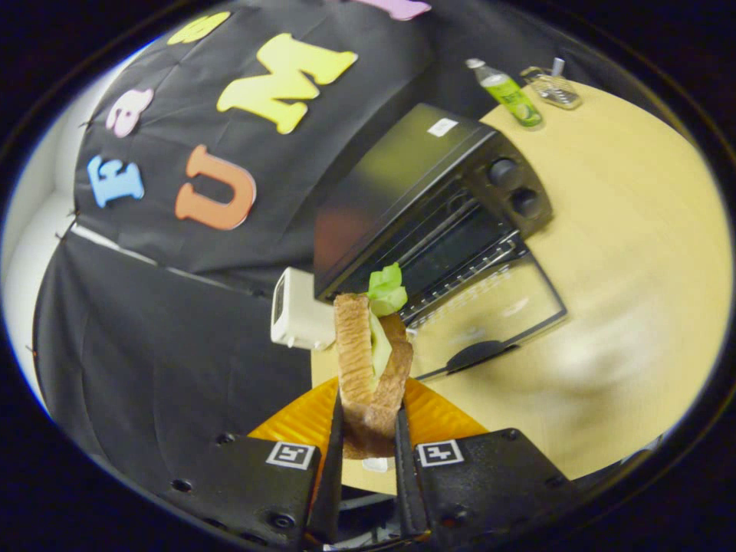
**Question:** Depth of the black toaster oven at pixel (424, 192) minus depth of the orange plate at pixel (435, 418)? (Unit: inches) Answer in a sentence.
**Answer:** From the camera, the black toaster oven at pixel (424, 192) is more distant than the orange plate at pixel (435, 418) by 6.5 inches.

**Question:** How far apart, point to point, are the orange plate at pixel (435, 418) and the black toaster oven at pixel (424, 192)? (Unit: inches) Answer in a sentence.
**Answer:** The estimated distance from the black toaster oven at pixel (424, 192) to the orange plate at pixel (435, 418) is 9.6 inches.

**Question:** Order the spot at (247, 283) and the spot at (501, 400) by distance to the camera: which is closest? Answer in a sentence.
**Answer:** Of the spot at (247, 283) and the spot at (501, 400), the camera is closer to the spot at (501, 400).

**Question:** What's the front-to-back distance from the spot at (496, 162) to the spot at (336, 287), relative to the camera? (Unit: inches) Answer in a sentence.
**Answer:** The spot at (336, 287) sits deeper in the scene than the spot at (496, 162), by 6.3 inches.

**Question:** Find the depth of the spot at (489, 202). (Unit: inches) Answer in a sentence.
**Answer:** From the lens, the spot at (489, 202) is about 9.7 inches away.

